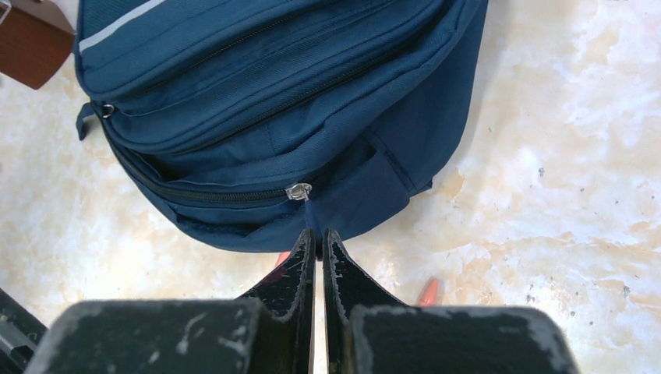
Need the closer of the point at <634, 74> and the point at <75, 245> to the camera.
Answer:
The point at <634, 74> is closest.
If you stretched a string from the point at <424, 113> straight to the point at <75, 245>, how long would it be?
Answer:
Approximately 391 mm.
How far away from the viewer does the point at <634, 78> sit?
Answer:
Approximately 215 mm.
Which has the larger distance to the camera, the point at <348, 98> or the point at <490, 57>?
Answer:
The point at <490, 57> lies farther out.
